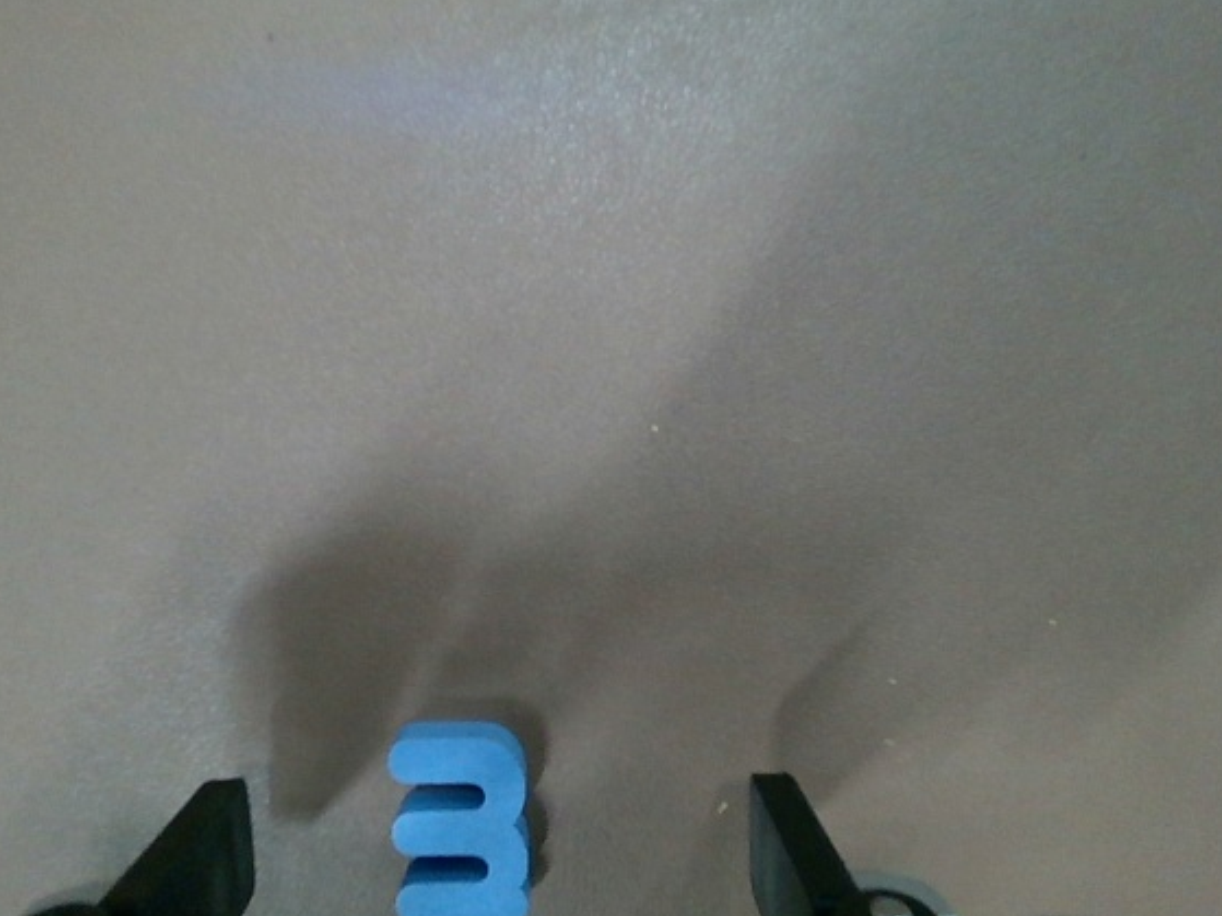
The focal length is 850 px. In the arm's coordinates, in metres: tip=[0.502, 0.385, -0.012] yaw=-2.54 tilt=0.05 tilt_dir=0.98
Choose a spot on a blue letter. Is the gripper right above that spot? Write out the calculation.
Blue letter: pixel (462, 820)
Spot straight below the gripper: (502, 788)
Offset right in the picture ≈ -0.005 m
Offset up in the picture ≈ 0.001 m
Picture right, in the arm's axes = (cos(yaw), sin(yaw)) = (cos(-2.54), sin(-2.54)) = (-0.824, -0.566)
Picture up, in the arm's axes = (-sin(yaw), cos(yaw)) = (0.566, -0.824)
Move = offset right · picture right + offset up · picture up = -0.005 · (-0.824, -0.566) + 0.001 · (0.566, -0.824) = (0.005, 0.002) m
Goal = tip + move = (0.502, 0.385) + (0.005, 0.002) = (0.507, 0.387) m
Length of the move = √(0.005² + 0.002²) = 0.005 m
Lined up (within 0.02 m)? 0.005 < 0.02, so yes
